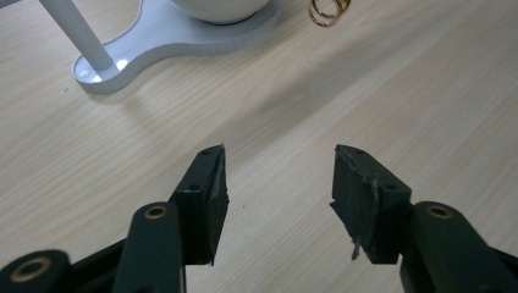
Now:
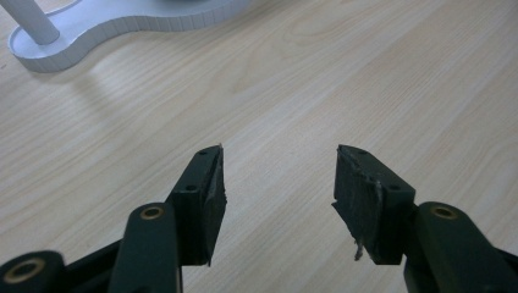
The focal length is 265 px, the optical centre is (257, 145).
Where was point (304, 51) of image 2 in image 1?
[327, 71]
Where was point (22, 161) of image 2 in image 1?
[85, 171]
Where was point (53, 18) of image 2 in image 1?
[107, 47]
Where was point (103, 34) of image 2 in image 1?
[148, 60]
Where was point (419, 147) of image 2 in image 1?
[437, 159]
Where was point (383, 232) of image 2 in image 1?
on the gripper
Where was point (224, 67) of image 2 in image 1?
[254, 87]
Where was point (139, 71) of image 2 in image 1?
[180, 91]
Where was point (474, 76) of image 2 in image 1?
[491, 92]
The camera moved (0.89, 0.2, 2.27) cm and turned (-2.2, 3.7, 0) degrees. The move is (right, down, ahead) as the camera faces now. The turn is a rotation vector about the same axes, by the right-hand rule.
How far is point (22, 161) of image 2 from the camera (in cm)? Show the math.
Same point in image 1: (85, 171)
Lens distortion: small
Without the rotation = (85, 171) rotated by (2.2, -3.7, 0) degrees = (60, 162)
Parallax in x = 60 - 22 = 38 px
Pixels from centre = 60 - 257 = -197 px
Depth = (focal length · move right - pixels from centre · move ahead) / parallax = (265 · 0.89 - (-197) · 2.27) / 38 = (235.85 - (-447.19)) / 38 = 683.04 / 38 = 18.0 cm
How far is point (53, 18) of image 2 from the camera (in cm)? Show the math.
Same point in image 1: (107, 47)
Lens distortion: small
Without the rotation = (107, 47) rotated by (2.2, -3.7, 0) degrees = (81, 31)
Parallax in x = 81 - 53 = 28 px
Pixels from centre = 81 - 257 = -176 px
Depth = (focal length · move right - pixels from centre · move ahead) / parallax = (265 · 0.89 - (-176) · 2.27) / 28 = (235.85 - (-399.52)) / 28 = 635.37 / 28 = 22.7 cm
